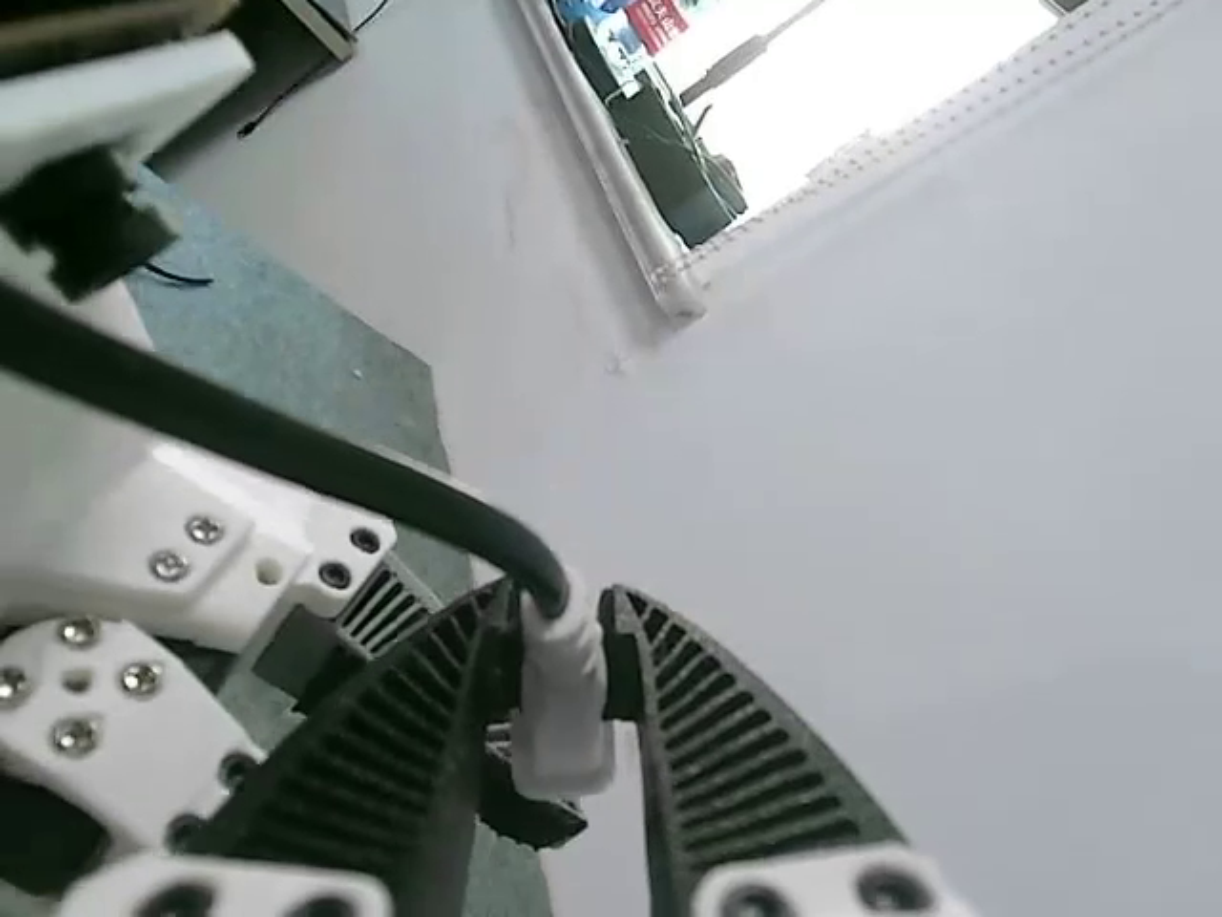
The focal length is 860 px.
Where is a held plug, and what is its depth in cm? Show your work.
Pixel: (558, 723)
Edges: (522, 685), (606, 685)
Size in the image = 606 - 522 = 84 px
Real size ~ 1.1 cm
Distance from the camera = focal length * real size / size in the image = 860 * 1.1 / 84 = 11.3 cm
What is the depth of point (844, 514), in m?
0.573
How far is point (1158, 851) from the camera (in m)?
0.429
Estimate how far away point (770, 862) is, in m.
0.078
